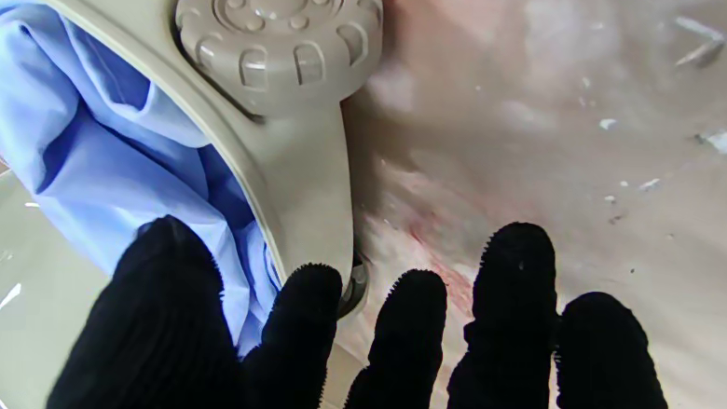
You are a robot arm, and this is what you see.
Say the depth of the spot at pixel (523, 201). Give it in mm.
approx. 182 mm
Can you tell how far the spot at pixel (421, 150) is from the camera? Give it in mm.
approx. 197 mm
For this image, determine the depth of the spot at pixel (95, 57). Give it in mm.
approx. 150 mm
